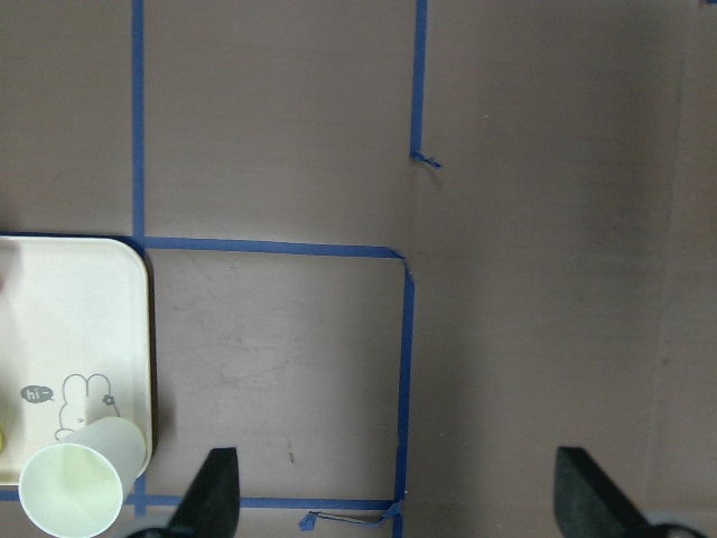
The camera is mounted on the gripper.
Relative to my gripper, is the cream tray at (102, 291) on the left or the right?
Left.
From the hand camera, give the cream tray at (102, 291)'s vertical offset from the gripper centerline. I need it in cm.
0.9cm up.
